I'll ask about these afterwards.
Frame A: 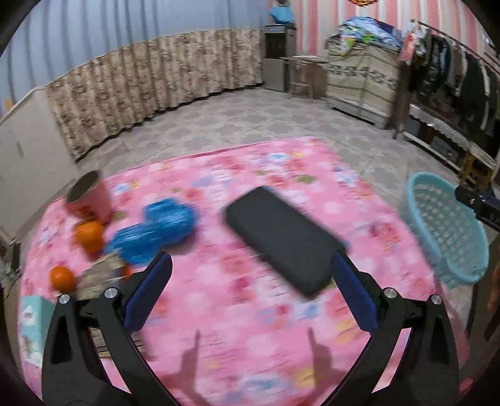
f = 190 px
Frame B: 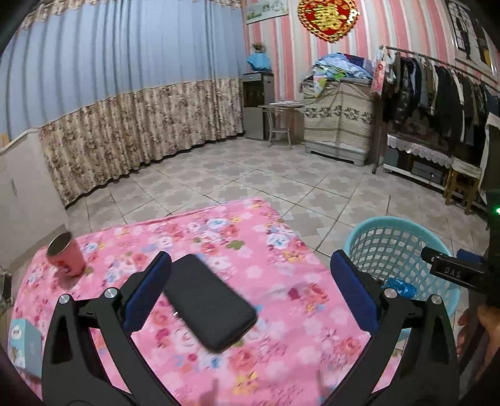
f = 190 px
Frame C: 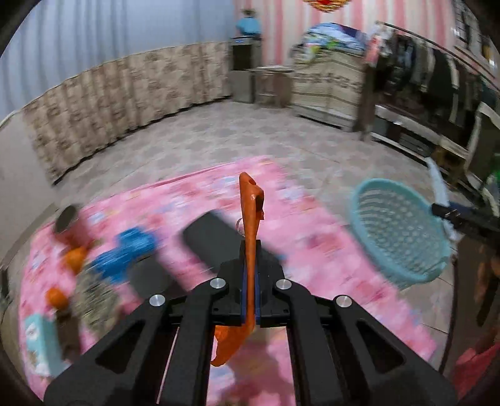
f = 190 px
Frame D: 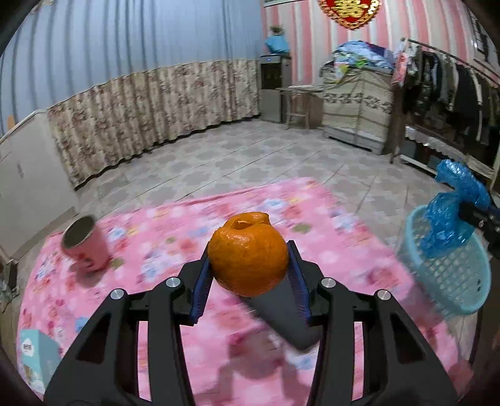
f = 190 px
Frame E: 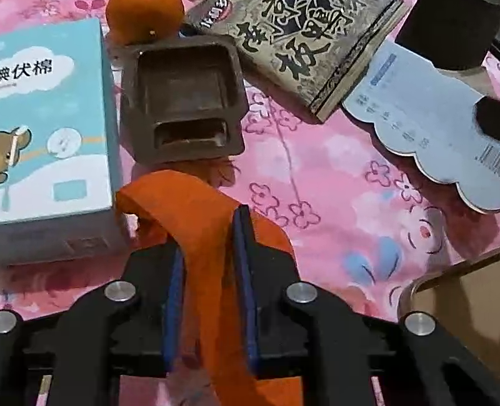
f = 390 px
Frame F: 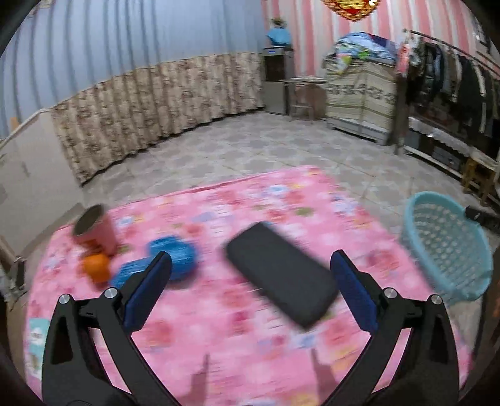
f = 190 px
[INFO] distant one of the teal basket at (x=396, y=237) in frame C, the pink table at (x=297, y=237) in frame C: the teal basket
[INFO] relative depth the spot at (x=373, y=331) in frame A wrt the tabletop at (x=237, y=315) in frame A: -116 mm
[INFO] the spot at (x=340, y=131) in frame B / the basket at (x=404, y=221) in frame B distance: 1775 mm
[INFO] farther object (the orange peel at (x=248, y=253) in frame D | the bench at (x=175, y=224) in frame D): the bench
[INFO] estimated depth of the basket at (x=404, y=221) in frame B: 299 mm
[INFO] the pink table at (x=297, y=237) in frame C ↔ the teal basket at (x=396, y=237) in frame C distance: 332 mm
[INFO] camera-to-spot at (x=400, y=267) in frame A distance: 178 mm
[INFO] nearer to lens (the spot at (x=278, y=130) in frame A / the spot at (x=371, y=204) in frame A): the spot at (x=371, y=204) in frame A
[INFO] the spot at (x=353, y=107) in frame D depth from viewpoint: 1620 mm
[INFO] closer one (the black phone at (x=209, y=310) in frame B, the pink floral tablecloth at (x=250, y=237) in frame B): the black phone
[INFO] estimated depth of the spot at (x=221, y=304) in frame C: 67 mm
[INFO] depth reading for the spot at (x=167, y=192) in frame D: 1291 mm
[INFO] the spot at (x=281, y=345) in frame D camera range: 156 mm
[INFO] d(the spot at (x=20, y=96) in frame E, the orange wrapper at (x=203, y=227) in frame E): 102 mm
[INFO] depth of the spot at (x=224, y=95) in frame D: 2392 mm
